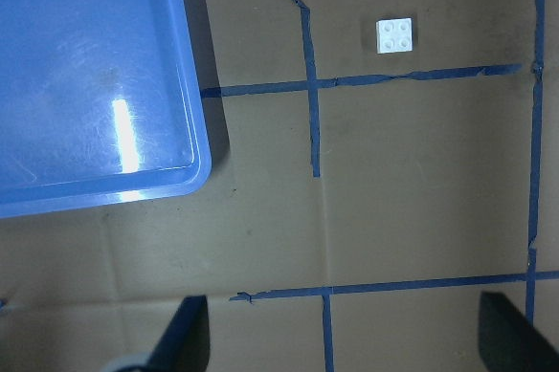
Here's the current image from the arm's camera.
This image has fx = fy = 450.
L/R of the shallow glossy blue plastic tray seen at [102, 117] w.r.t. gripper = left
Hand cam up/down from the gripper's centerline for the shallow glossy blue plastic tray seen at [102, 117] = up
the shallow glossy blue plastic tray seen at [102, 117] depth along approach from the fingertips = 0.326 metres
